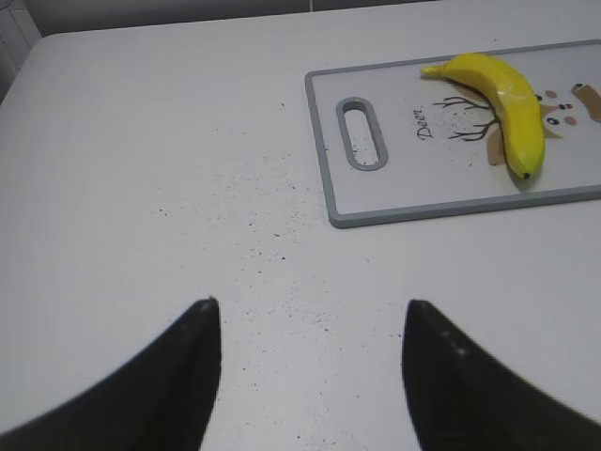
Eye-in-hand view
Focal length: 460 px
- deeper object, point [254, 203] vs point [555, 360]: Point [254, 203].
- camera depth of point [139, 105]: 536 millimetres.
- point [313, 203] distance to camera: 430 millimetres.
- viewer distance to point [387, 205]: 416 millimetres.
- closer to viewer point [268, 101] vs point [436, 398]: Point [436, 398].
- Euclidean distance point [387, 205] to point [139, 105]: 314 millimetres.
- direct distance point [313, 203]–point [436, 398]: 339 millimetres.
